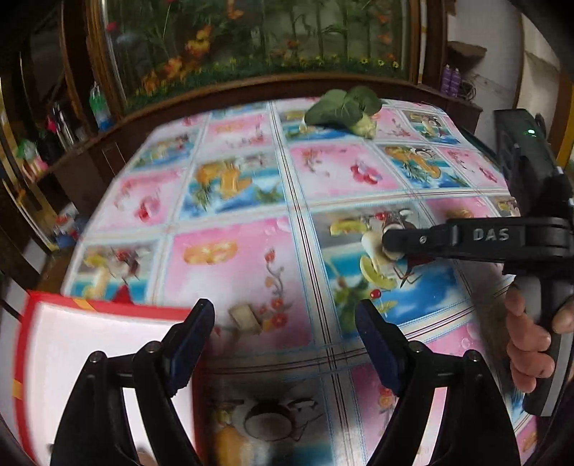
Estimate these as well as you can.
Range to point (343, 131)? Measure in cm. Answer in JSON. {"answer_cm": 35.5}
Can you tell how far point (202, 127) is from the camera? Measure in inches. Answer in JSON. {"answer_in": 15.6}
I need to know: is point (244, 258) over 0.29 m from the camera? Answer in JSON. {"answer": false}
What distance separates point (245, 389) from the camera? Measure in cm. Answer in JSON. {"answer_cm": 12.4}
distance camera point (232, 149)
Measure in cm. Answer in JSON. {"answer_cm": 33.1}
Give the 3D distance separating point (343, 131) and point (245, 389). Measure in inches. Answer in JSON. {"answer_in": 15.8}
